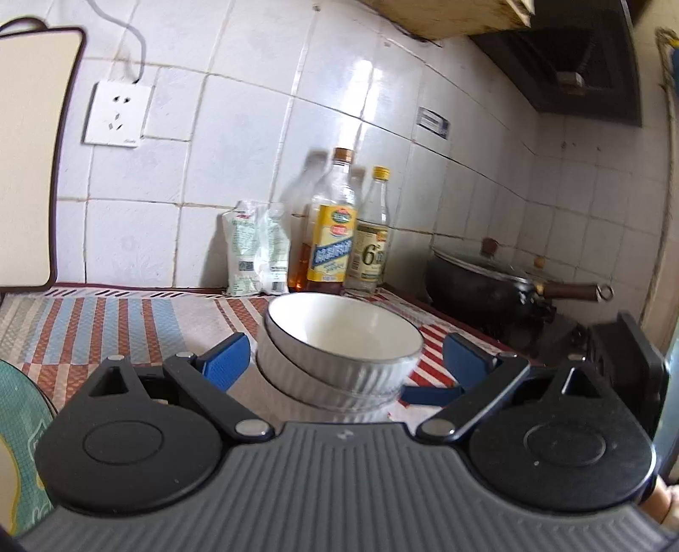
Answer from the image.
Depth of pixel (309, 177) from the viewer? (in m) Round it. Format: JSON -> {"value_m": 0.55}
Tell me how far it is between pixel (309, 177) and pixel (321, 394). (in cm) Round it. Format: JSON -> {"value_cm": 44}
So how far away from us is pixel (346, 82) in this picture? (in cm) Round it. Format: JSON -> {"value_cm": 53}
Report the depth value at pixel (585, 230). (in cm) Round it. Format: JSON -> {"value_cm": 94}
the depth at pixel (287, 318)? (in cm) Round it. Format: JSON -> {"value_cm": 24}
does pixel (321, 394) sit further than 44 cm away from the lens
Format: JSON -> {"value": false}
